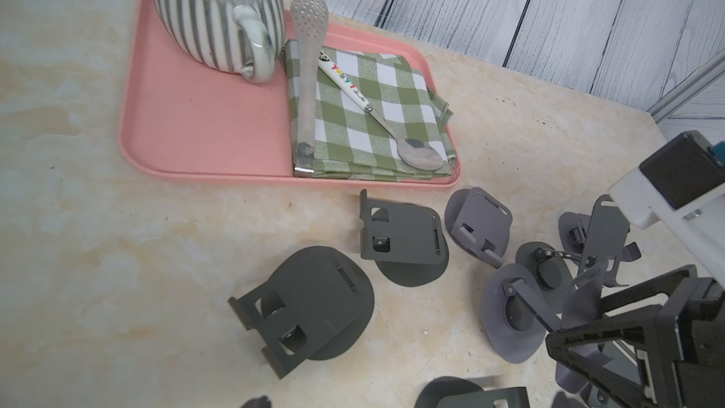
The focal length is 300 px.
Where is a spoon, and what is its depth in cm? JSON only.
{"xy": [418, 154], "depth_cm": 31.2}
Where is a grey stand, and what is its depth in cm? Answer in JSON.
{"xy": [403, 242], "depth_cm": 26.7}
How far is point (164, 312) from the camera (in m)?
0.193
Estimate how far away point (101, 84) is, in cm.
23.6
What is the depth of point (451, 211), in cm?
32.0
